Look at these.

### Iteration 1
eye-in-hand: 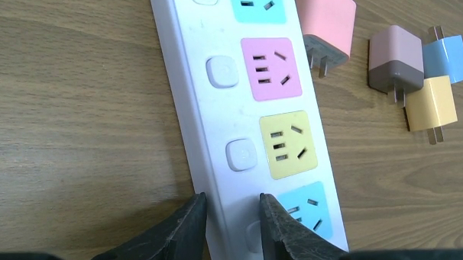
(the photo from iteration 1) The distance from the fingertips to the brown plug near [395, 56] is 17.7cm.

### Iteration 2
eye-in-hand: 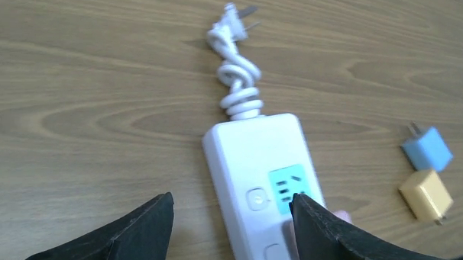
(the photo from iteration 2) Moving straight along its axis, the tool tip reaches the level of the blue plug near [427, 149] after 13.7cm.
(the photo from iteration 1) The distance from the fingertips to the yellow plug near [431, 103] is 20.3cm.
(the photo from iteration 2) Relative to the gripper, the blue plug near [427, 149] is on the right.
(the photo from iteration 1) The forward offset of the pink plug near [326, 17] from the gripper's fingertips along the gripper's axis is 11.4cm.
